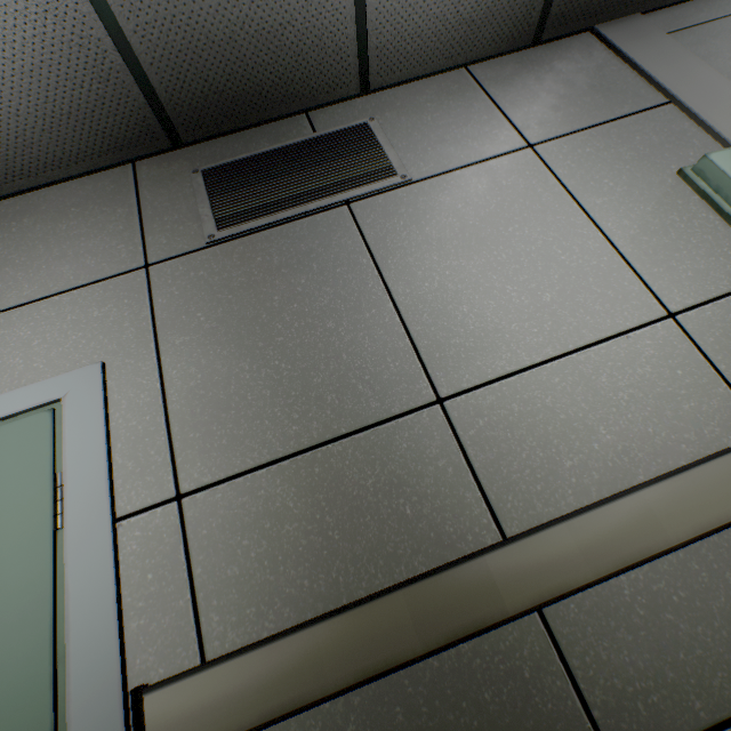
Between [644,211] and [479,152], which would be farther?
[479,152]

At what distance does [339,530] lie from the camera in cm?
112

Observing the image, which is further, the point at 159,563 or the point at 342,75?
the point at 342,75

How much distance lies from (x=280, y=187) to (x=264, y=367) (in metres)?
0.90

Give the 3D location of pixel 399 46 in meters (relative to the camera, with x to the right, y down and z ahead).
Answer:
(0.17, -1.57, 1.80)

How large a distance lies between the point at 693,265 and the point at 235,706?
82.4 inches

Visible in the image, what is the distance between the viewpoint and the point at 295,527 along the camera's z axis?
1130 mm

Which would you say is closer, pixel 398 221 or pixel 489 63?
pixel 398 221

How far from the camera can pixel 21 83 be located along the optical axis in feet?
4.77

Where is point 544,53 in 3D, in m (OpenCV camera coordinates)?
(0.99, -1.72, 2.02)

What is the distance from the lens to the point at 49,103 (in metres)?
1.53

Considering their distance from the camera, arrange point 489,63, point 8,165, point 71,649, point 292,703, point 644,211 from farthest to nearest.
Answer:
point 489,63 → point 8,165 → point 644,211 → point 71,649 → point 292,703

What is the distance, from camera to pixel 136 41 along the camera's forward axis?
146 cm

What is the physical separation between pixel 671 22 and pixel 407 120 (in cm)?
166

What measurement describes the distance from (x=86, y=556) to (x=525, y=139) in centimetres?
241

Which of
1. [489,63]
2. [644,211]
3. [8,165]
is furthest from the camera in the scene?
[489,63]

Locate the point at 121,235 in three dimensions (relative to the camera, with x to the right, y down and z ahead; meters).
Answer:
(-1.11, -0.59, 1.66)

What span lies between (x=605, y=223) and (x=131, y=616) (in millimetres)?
2187

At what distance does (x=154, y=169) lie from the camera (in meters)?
1.82

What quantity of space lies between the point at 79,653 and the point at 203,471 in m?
0.55

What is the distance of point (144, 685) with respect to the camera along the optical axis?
37.7 inches

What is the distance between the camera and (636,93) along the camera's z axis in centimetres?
184

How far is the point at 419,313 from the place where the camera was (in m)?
1.41
